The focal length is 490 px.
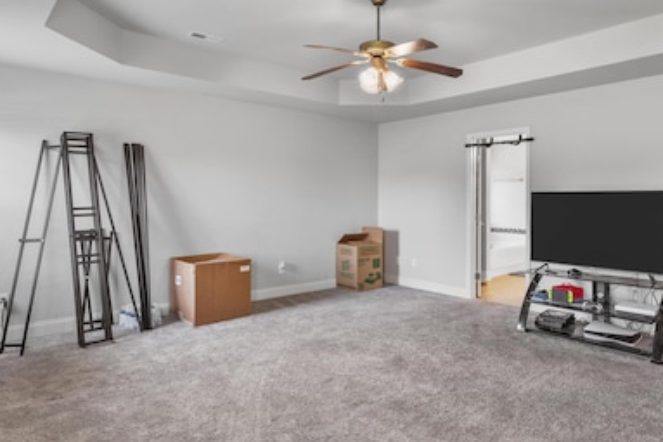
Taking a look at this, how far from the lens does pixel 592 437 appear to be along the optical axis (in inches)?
96.5

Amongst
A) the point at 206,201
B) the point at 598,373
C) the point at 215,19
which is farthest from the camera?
the point at 206,201

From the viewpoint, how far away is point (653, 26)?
3466 mm

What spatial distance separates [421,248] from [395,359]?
290 cm

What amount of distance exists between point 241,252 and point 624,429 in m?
4.42

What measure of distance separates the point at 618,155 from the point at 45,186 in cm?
539

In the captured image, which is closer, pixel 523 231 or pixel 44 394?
pixel 44 394

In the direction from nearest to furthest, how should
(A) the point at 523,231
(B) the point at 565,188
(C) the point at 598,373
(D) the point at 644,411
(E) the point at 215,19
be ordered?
(D) the point at 644,411 → (C) the point at 598,373 → (E) the point at 215,19 → (B) the point at 565,188 → (A) the point at 523,231

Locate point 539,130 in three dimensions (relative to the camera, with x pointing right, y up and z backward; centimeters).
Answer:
(229, 99, -502)

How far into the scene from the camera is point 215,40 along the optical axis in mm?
4562

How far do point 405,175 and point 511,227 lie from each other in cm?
244

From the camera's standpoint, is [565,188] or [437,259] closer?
[565,188]

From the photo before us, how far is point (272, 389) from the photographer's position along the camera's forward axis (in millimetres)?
3325

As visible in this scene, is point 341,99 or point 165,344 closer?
point 165,344

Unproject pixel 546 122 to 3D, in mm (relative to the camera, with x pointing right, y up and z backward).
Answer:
(2344, 1075, -4953)

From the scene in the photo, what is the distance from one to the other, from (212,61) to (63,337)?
2856 mm

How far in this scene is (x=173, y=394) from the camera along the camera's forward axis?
10.9 feet

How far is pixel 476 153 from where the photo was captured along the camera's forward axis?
19.0 feet

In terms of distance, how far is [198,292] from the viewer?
4918 millimetres

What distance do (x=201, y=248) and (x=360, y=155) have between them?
2547 mm

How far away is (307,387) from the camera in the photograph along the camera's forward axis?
3.33m

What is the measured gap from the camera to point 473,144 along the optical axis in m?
5.70

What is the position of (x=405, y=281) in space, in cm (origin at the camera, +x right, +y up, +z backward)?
(107, -83, -671)
